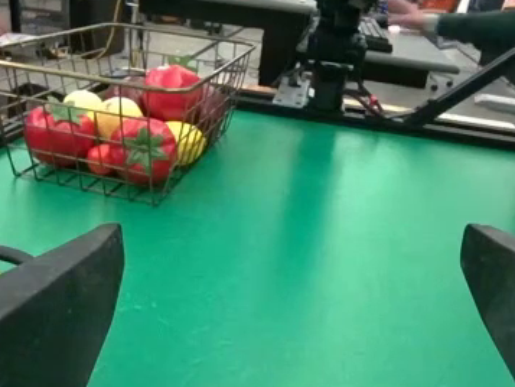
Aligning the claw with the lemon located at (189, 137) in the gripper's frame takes 8 cm left and 10 cm down.
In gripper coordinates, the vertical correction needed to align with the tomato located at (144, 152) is 9 cm down.
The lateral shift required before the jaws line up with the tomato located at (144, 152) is 12 cm left.
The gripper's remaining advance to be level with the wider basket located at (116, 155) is 34 cm.
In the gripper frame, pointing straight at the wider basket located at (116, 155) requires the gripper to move down.
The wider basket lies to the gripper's left.
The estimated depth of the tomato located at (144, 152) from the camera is 46 cm.
